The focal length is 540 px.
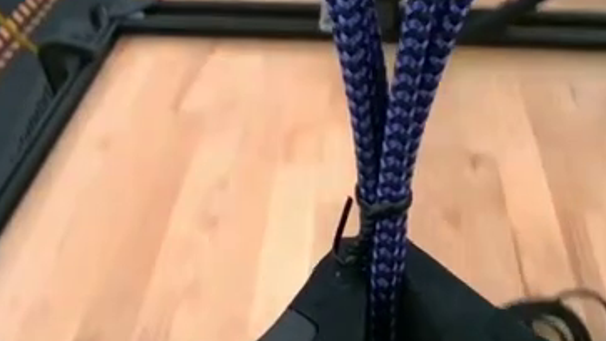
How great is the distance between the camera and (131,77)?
0.696 meters

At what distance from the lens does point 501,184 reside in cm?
55.0

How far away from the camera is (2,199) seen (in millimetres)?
537

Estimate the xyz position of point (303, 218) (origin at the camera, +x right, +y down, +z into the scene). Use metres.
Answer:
(0.001, 0.047, 0.530)

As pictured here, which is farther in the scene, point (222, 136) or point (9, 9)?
point (9, 9)

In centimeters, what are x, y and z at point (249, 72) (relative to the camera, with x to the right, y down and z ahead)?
(-6.8, -12.5, 69.7)

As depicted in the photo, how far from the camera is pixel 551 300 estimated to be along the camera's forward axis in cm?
43.0

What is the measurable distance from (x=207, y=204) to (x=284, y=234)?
3.43 inches

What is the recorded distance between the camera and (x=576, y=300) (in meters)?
0.456

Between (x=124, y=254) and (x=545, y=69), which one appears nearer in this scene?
(x=124, y=254)

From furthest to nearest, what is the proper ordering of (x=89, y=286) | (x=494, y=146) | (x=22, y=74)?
(x=22, y=74) → (x=494, y=146) → (x=89, y=286)

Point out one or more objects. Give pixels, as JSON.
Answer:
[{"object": "purple-blue cable", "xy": [396, 86]}]

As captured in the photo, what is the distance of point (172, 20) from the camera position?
759 millimetres

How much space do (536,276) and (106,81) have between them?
549 millimetres

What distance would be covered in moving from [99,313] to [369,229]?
0.435m

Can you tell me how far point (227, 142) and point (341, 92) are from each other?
0.508ft

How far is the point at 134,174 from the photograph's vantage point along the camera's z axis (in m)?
0.578

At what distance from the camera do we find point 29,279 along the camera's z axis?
491 millimetres
